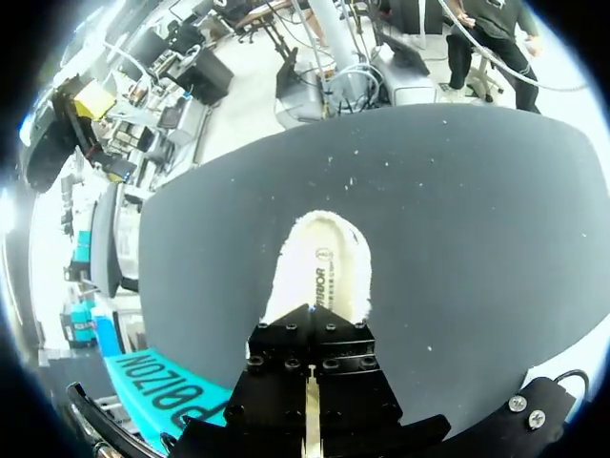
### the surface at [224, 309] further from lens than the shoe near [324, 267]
yep

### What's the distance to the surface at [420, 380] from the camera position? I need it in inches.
6.1 inches

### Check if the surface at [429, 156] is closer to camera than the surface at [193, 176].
yep

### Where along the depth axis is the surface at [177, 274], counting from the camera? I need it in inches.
12.0 inches

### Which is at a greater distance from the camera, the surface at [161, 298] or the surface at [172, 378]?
the surface at [161, 298]

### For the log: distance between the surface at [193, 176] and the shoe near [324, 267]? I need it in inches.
12.3 inches

